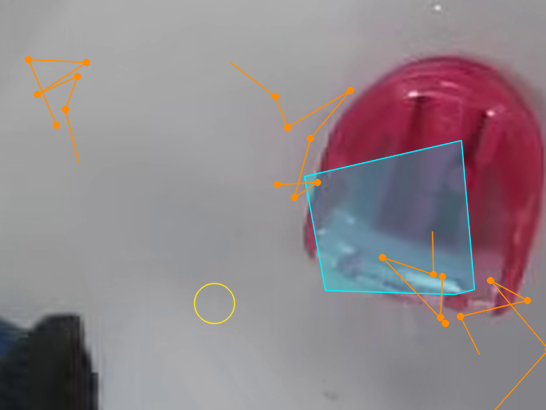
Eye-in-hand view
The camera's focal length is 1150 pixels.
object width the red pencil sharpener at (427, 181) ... 36 mm
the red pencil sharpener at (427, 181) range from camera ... 185 mm
